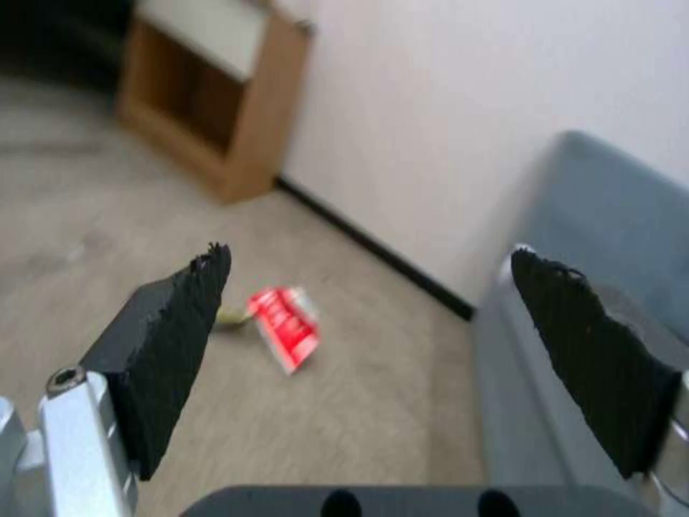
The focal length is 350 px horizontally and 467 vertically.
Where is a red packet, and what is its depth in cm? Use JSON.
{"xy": [283, 313], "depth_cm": 68.0}
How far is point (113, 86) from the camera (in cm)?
134.5
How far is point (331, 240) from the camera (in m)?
1.23
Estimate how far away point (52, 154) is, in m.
0.78
